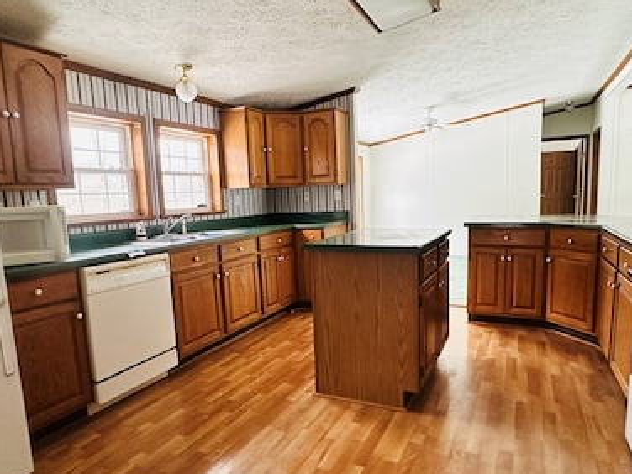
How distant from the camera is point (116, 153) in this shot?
328 centimetres

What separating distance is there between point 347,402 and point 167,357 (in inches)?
49.4

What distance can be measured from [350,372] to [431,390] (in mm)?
533

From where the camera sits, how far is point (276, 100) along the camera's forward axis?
4.45m

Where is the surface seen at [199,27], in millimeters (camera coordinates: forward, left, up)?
(2503, 707, 1256)

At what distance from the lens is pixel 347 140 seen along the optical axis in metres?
4.53

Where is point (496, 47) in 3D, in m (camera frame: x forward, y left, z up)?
(3.55, -1.55, 1.61)

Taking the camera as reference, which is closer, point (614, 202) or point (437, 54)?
point (437, 54)

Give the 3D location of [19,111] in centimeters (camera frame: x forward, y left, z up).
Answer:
(222, 161, 67)

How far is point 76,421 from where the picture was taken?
223cm

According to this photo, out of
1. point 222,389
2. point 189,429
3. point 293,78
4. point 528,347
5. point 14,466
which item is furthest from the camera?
point 293,78

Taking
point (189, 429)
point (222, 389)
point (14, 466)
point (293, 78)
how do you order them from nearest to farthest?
point (14, 466)
point (189, 429)
point (222, 389)
point (293, 78)

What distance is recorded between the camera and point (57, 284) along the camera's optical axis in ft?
6.90

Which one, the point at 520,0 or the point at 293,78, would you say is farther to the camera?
the point at 293,78

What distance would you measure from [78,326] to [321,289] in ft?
4.46

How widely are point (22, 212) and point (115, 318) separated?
744 mm

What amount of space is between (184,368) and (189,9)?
2317 mm

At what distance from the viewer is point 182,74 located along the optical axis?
3176 mm

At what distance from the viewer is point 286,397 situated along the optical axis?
243 cm

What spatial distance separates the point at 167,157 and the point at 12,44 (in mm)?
1592

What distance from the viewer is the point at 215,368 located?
290 centimetres

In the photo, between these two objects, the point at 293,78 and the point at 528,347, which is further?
the point at 293,78

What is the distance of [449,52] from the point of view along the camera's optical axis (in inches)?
139
